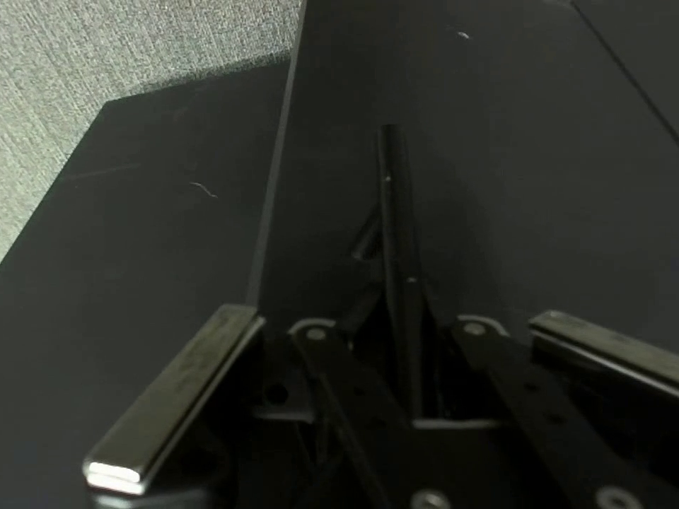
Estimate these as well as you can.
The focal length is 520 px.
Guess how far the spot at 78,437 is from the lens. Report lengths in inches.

13.8

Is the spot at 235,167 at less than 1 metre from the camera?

yes

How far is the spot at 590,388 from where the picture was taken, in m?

0.114

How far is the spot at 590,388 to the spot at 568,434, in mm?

34

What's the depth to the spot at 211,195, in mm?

527

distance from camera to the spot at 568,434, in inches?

3.4

